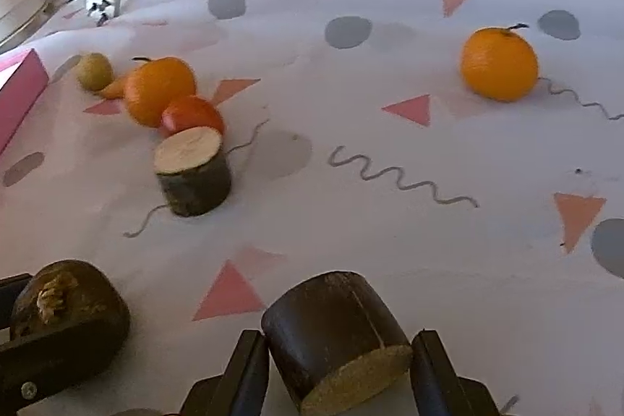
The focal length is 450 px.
Operator: If I tell someone to run a cable straight from the camera to one object, which needs more cable, the large orange at 498,62 or the dark cut cylinder at 338,346? Answer in JSON.
Robot: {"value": "the large orange"}
Operator: If every pixel's x is replaced by image width minus x, does the small greenish round fruit at 92,69 then sit to the right or left of the large orange at 498,62? Answer in JSON.
Robot: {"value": "right"}
Operator: Rotate this picture by 180°. Which side is the large orange at 498,62 on relative to the dark cut cylinder at 338,346, right or left? Answer in JSON.
Robot: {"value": "left"}
Operator: If a robot asked for the leftmost of the small greenish round fruit at 92,69 and the dark cut cylinder at 338,346 picked the small greenish round fruit at 92,69, did it make a mistake? Answer in JSON.
Robot: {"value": "no"}
Operator: If a radar at the camera scanned the scene, which of the dark cut cylinder at 338,346 or the small greenish round fruit at 92,69 would give the longer echo delay? Answer in JSON.
Robot: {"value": "the small greenish round fruit"}
